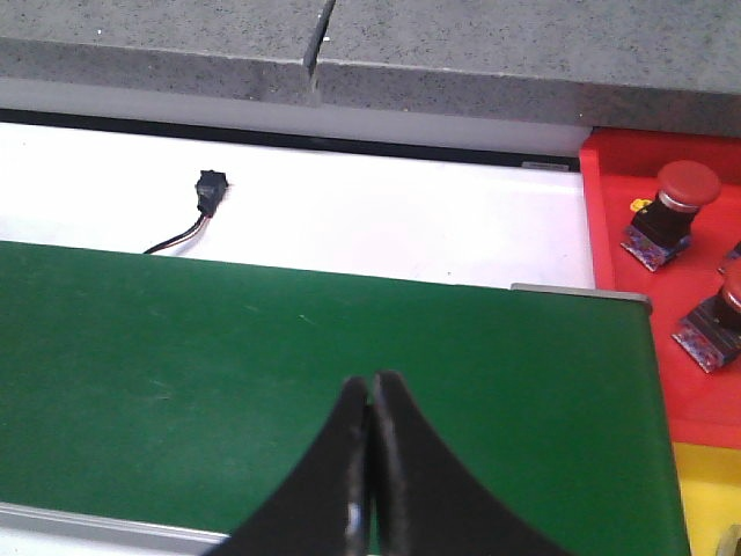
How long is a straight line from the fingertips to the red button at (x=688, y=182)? Distance is 0.329 meters.
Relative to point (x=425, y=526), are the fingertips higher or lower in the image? In the image, the fingertips appear higher than point (x=425, y=526).
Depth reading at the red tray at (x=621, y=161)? The depth is 0.459 meters.
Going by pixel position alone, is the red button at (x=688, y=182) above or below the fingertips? The red button at (x=688, y=182) appears above the fingertips in the image.
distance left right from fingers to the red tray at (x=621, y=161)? 0.198 meters right, roughly.
